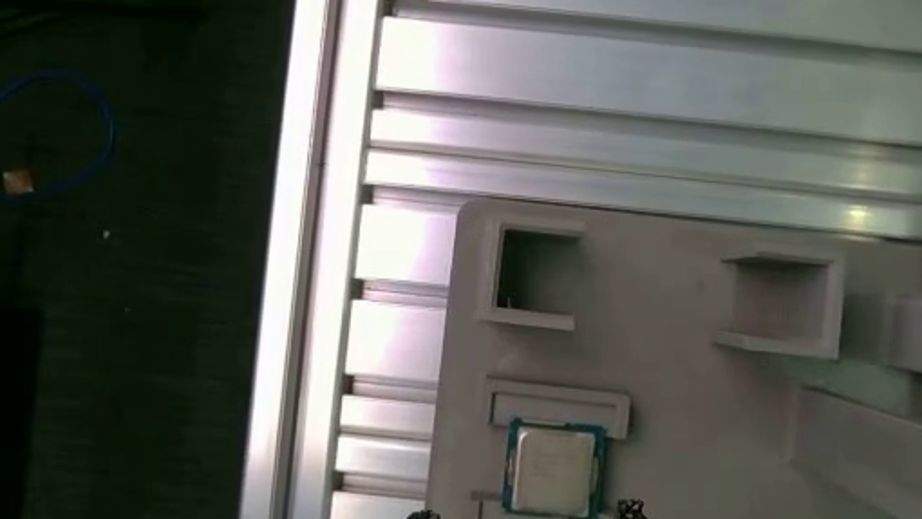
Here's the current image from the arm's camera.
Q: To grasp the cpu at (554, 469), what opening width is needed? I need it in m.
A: 0.037 metres
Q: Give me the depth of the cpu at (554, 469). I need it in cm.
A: 27.3 centimetres
